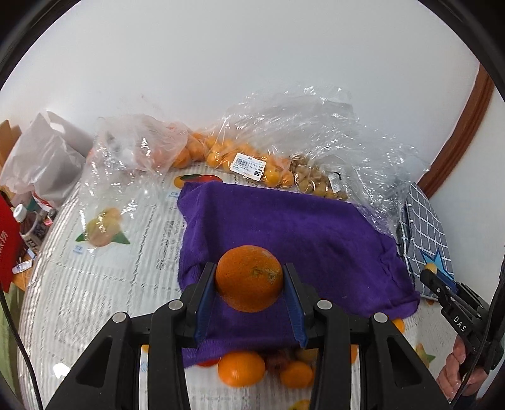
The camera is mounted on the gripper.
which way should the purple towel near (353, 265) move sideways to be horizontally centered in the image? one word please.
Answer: Left.
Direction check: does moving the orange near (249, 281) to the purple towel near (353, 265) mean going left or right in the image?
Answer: Right.
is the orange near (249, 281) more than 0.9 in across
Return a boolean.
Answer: True
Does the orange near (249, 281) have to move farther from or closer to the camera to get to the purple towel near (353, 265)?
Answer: Farther.
